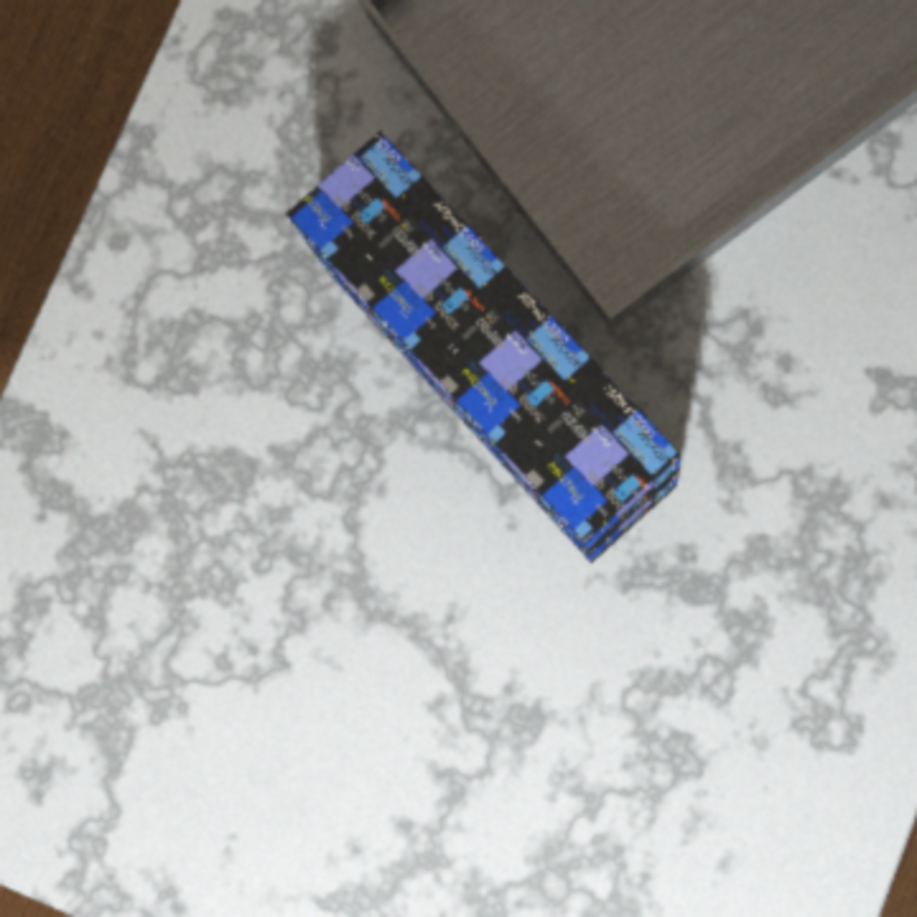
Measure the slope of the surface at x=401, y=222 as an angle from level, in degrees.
~0 degrees.
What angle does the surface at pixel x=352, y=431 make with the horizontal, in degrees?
~0 degrees.
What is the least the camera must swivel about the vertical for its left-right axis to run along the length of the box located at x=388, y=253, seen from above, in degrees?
~49 degrees.
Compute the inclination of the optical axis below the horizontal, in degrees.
~79 degrees.
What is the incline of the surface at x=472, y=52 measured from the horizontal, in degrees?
~0 degrees.
